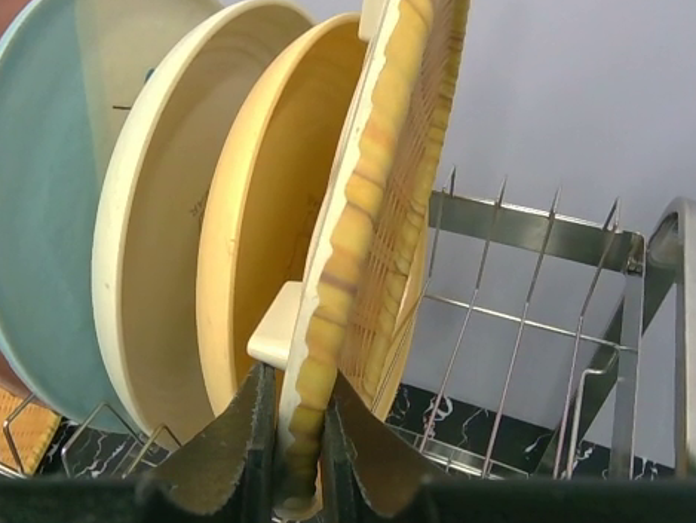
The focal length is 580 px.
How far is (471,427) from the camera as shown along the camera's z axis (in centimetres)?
65.0

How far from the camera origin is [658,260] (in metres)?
0.309

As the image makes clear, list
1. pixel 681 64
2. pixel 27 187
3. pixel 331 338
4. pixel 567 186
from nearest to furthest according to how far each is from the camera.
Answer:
pixel 331 338, pixel 27 187, pixel 681 64, pixel 567 186

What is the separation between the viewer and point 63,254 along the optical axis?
0.212 m

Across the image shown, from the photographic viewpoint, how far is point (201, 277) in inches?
6.85

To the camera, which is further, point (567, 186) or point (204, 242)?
point (567, 186)

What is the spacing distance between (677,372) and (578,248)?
0.142 meters

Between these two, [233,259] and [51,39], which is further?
[51,39]

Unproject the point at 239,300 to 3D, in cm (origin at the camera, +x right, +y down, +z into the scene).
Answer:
(-3.3, 1.2, 17.2)

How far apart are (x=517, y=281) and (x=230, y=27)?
0.396 m

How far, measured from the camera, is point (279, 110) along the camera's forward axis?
0.181 metres

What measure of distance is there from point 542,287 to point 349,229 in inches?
18.12

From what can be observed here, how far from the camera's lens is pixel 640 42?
0.382 m

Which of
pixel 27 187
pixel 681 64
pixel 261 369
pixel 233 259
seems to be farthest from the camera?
pixel 681 64

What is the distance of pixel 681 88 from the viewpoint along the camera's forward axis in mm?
390

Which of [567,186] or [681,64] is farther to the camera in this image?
[567,186]

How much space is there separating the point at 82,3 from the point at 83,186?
2.63 inches

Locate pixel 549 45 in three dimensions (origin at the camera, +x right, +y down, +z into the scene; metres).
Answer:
(0.132, -0.141, 0.400)

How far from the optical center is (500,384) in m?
0.640

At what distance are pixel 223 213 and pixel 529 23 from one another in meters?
0.308

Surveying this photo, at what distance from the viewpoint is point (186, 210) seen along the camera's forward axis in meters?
0.236

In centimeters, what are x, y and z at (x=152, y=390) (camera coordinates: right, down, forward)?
(-7.1, 4.6, 20.2)

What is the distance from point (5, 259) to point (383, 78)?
14.8 cm
